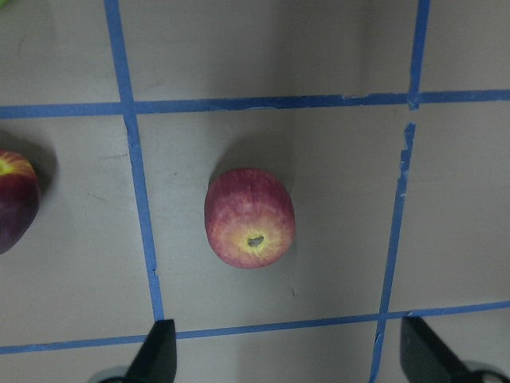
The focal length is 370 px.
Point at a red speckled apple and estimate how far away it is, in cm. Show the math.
Position in the image: (250, 225)
Edge pixels: (250, 168), (250, 267)
Size in pixels = 267 − 168 = 99 px
True size ≈ 7.4 cm
Depth = focal length × true size ÷ size in pixels = 370 × 7.4 ÷ 99 = 27.7 cm
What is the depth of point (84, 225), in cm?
30.7
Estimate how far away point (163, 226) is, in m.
0.315
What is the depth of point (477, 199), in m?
0.340
